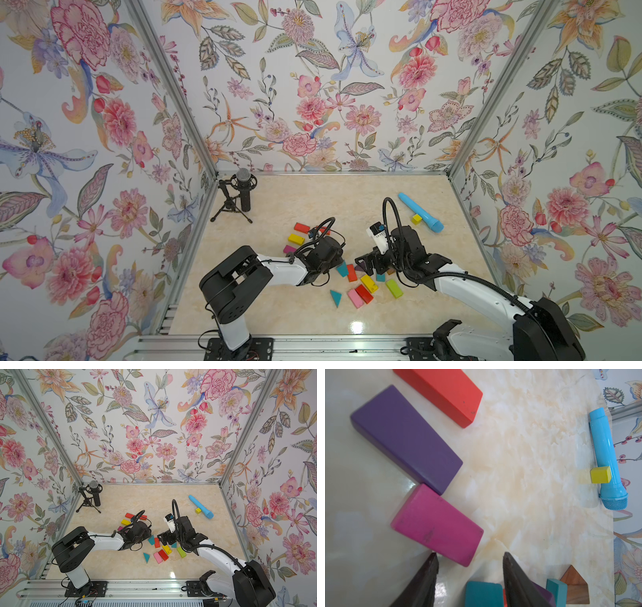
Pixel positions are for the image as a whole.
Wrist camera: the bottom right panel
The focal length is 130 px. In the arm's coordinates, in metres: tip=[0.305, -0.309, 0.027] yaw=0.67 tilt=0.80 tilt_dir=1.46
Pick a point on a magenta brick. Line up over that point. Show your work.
Magenta brick: at (437, 525)
Spot straight below the gripper: (469, 559)
Gap right in the picture ≈ -0.025 m
Gap up in the picture ≈ 0.026 m
Picture right, in the arm's axes = (cos(yaw), sin(yaw)) = (cos(0.67), sin(0.67)) = (0.784, 0.621)
Picture up, in the arm's axes = (-sin(yaw), cos(yaw)) = (-0.621, 0.784)
Move = gap right * picture right + gap up * picture up = -0.025 * (0.784, 0.621) + 0.026 * (-0.621, 0.784) = (-0.036, 0.005) m
Goal = tip + move = (0.305, -0.309) + (-0.036, 0.005) = (0.269, -0.304) m
Distance to move = sqrt((-0.036)^2 + 0.005^2) = 0.036 m
Lined up already (within 0.02 m)? 0.036 >= 0.02, so no
